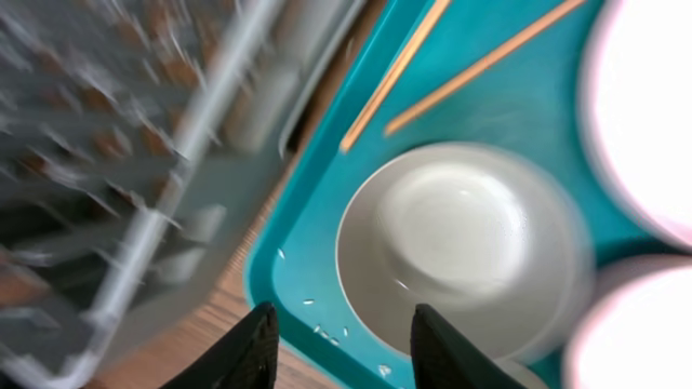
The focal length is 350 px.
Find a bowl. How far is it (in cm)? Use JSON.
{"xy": [462, 238], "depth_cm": 21.4}
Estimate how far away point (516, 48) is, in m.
0.194
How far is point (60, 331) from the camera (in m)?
0.209
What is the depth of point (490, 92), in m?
0.202
